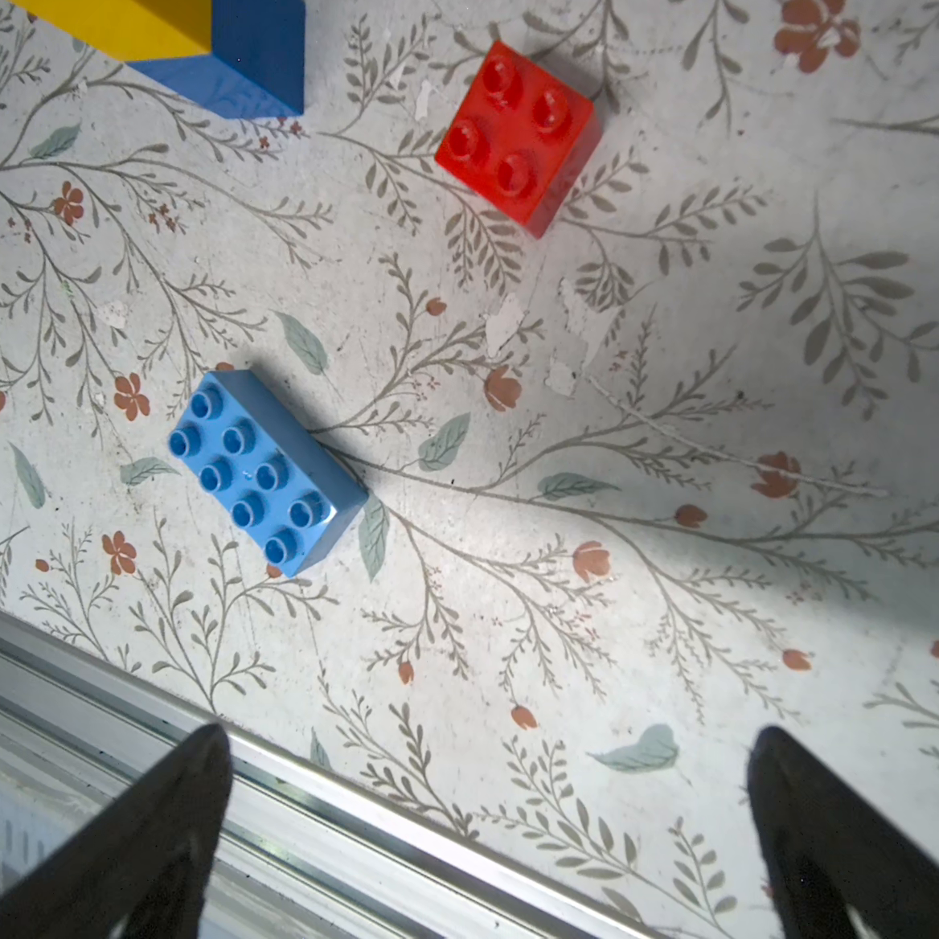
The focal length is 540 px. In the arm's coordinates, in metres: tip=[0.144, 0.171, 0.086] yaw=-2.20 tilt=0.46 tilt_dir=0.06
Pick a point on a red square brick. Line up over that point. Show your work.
Red square brick: at (516, 135)
Where the gripper would land: (575, 590)
Error right in the image ≈ -0.015 m
Error up in the image ≈ 0.120 m
Image right, in the arm's axes = (cos(yaw), sin(yaw)) = (cos(-2.20), sin(-2.20)) = (-0.589, -0.808)
Image up, in the arm's axes = (-sin(yaw), cos(yaw)) = (0.808, -0.589)
Move = error right × image right + error up × image up = -0.015 × (-0.589, -0.808) + 0.120 × (0.808, -0.589) = (0.106, -0.059) m
New position = tip + move = (0.144, 0.171) + (0.106, -0.059) = (0.250, 0.112) m
Length of the move = √(0.106² + (-0.059)²) = 0.121 m
Already lined up (within 0.02 m)? 0.121 ≥ 0.02, so no
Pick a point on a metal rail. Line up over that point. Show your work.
Metal rail: at (331, 802)
Where the gripper would land: (575, 590)
Error right in the image ≈ -0.093 m
Error up in the image ≈ -0.093 m
Image right, in the arm's axes = (cos(yaw), sin(yaw)) = (cos(-2.20), sin(-2.20)) = (-0.589, -0.808)
Image up, in the arm's axes = (-sin(yaw), cos(yaw)) = (0.808, -0.589)
Move = error right × image right + error up × image up = -0.093 × (-0.589, -0.808) + (-0.093) × (0.808, -0.589) = (-0.020, 0.130) m
New position = tip + move = (0.144, 0.171) + (-0.020, 0.130) = (0.124, 0.301) m
Length of the move = √((-0.020)² + 0.130²) = 0.132 m
Already lined up (within 0.02 m)? 0.132 ≥ 0.02, so no
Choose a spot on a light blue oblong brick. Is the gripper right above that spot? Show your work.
Light blue oblong brick: at (264, 471)
Where the gripper would land: (575, 590)
Error right in the image ≈ -0.099 m
Error up in the image ≈ 0.033 m
Image right, in the arm's axes = (cos(yaw), sin(yaw)) = (cos(-2.20), sin(-2.20)) = (-0.589, -0.808)
Image up, in the arm's axes = (-sin(yaw), cos(yaw)) = (0.808, -0.589)
Move = error right × image right + error up × image up = -0.099 × (-0.589, -0.808) + 0.033 × (0.808, -0.589) = (0.085, 0.061) m
New position = tip + move = (0.144, 0.171) + (0.085, 0.061) = (0.229, 0.232) m
Length of the move = √(0.085² + 0.061²) = 0.105 m
Lined up (within 0.02 m)? 0.105 ≥ 0.02, so no
